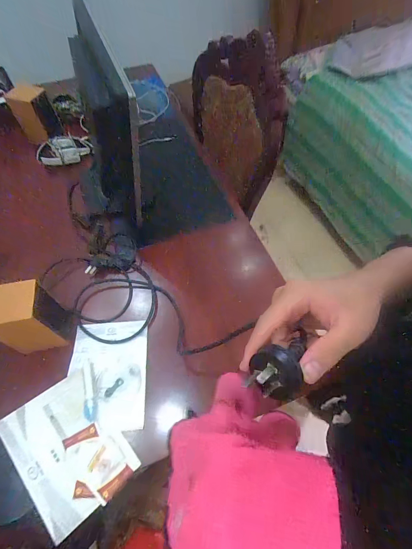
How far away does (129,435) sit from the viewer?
0.519 m

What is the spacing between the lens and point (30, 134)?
80.0cm

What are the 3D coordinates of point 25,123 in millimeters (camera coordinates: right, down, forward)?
(-484, -407, 777)

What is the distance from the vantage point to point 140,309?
644mm

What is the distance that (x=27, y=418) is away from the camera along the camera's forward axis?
50.6cm

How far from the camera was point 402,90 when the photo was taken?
3.921ft

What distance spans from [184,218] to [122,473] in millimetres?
528

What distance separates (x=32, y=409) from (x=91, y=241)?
377 mm

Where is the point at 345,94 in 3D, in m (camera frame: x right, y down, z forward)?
(0.551, -0.714, 1.146)

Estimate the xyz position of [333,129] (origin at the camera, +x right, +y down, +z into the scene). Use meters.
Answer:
(0.524, -0.595, 1.189)

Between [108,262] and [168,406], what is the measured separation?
355 mm

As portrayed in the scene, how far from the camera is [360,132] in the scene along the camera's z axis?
114.4 centimetres

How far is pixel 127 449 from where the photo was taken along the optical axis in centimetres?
50.6

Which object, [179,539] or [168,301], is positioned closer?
[179,539]

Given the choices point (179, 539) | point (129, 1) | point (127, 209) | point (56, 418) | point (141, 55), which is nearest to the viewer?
point (179, 539)

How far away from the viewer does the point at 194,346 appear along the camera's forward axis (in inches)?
22.88

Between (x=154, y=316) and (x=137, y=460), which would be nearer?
(x=137, y=460)

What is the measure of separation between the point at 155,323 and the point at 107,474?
0.897 ft

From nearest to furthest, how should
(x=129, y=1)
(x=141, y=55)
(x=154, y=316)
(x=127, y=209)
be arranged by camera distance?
(x=129, y=1) → (x=141, y=55) → (x=154, y=316) → (x=127, y=209)

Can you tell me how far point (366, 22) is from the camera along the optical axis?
50.96 inches

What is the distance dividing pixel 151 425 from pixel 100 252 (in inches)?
15.86

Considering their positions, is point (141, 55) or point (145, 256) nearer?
point (141, 55)

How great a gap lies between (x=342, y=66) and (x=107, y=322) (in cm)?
136.2
